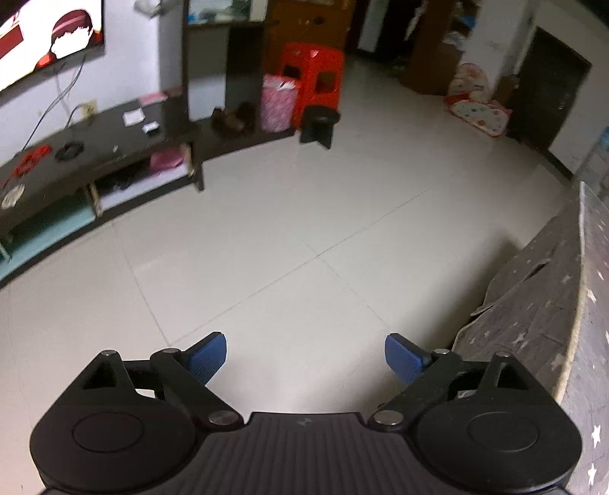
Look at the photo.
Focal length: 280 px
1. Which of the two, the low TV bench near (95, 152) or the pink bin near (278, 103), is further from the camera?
pink bin
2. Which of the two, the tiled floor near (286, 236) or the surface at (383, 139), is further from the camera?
surface at (383, 139)
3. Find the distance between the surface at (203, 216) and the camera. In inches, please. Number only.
44.2
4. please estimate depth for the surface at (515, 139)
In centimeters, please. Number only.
296.7
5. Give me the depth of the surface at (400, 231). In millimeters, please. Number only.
1262
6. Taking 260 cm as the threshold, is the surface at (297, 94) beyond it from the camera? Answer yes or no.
No
